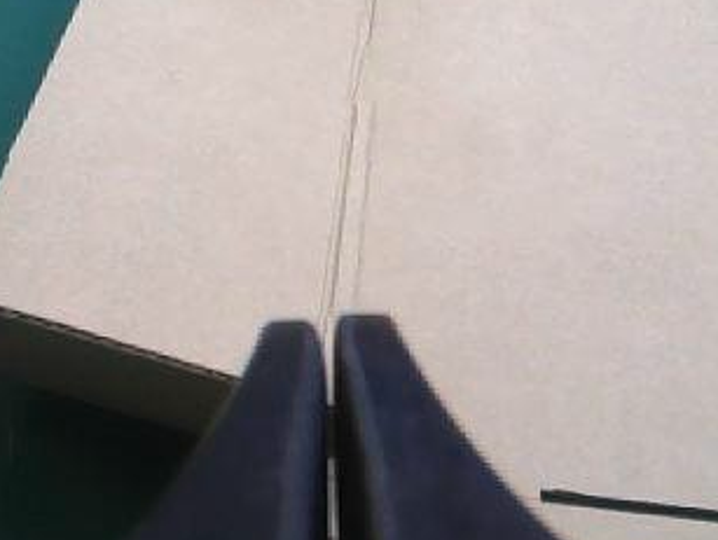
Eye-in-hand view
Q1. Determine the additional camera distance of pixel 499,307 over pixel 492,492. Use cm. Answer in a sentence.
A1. Pixel 499,307 sits 25.7 centimetres further back.

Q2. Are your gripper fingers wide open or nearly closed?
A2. Your gripper fingers are nearly closed, with only a narrow gap between them.

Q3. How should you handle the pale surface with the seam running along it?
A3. Gently, without pressing into the seam

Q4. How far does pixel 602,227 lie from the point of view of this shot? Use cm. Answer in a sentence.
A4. That's 36.8 centimetres.

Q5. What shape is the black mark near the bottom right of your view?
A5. A thin, straight strip

